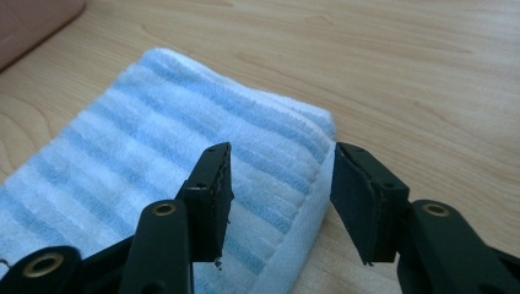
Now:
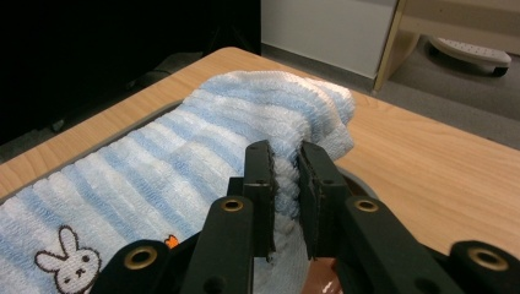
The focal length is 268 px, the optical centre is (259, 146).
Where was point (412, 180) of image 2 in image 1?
out of view
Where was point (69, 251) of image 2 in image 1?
out of view
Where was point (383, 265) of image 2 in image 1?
on the gripper
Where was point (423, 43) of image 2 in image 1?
out of view
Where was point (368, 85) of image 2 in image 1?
out of view
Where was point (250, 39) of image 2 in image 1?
out of view
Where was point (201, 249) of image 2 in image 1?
on the gripper
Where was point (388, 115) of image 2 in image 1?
out of view
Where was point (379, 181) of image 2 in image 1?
out of view
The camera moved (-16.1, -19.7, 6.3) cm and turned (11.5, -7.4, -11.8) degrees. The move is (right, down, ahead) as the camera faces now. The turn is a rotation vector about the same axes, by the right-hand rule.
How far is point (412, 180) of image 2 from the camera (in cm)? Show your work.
In image 1: out of view, so can't triangulate
Depth by eye ~ 26.8 cm
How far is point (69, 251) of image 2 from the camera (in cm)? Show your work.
In image 1: out of view, so can't triangulate
Depth by eye ~ 9.4 cm
